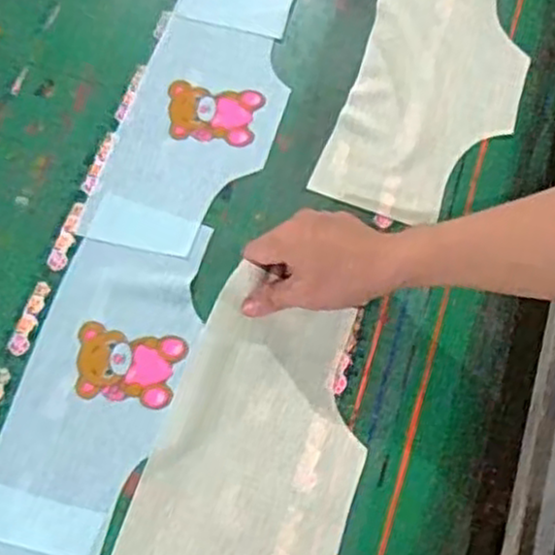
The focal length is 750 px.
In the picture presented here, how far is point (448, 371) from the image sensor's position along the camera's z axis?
578 mm

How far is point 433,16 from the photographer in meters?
0.700

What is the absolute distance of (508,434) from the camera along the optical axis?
1.841 feet

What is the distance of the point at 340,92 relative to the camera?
680mm

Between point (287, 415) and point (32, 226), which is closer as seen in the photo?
point (287, 415)

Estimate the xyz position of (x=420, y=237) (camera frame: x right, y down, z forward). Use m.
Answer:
(0.099, -0.027, 0.508)

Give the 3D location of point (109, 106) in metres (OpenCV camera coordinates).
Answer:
(-0.150, -0.155, 0.702)

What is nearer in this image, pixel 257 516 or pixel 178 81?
pixel 257 516

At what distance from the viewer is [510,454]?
21.85 inches

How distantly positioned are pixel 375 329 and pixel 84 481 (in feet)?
0.816

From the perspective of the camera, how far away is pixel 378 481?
551mm

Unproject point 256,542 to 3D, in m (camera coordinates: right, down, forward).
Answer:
(-0.014, 0.194, 0.540)

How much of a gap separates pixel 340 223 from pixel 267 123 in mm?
157

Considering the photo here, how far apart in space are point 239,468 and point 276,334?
0.107 m

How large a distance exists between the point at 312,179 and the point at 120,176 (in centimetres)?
16.7

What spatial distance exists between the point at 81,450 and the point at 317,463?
0.588ft

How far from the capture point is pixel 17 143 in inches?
27.13

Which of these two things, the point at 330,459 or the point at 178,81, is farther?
the point at 178,81

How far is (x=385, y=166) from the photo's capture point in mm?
644

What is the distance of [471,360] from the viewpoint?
58.0 cm

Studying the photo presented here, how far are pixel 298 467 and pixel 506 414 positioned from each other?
0.167 meters
